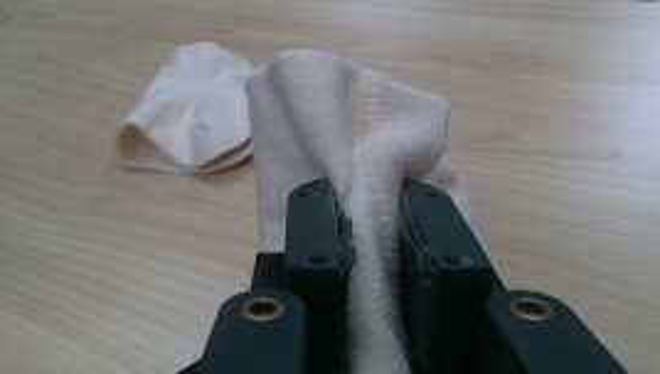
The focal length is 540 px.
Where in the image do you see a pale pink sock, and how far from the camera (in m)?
(350, 134), 0.126 m

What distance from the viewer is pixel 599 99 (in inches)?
10.55

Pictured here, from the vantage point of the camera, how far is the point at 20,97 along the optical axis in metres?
0.362

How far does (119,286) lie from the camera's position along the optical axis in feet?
0.765

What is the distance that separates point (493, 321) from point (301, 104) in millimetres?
69

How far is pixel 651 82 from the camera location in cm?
27.2

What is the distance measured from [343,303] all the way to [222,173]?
20.6cm

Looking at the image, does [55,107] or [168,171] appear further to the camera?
[55,107]

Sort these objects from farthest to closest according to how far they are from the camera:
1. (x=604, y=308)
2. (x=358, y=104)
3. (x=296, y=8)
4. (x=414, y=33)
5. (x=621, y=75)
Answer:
(x=296, y=8) > (x=414, y=33) > (x=621, y=75) > (x=604, y=308) > (x=358, y=104)

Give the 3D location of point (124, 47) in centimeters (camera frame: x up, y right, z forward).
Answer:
(10.1, -14.9, 38.5)

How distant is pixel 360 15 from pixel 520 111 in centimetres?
14.2

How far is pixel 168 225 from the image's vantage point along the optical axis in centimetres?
25.5

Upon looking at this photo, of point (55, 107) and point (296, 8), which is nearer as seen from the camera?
point (55, 107)

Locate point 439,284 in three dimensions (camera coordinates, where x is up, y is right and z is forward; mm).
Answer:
(-14, 15, 76)

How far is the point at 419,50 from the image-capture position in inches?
12.70

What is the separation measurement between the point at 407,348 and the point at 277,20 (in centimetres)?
32.7

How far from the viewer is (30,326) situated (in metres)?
0.226

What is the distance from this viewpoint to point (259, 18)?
0.384 meters
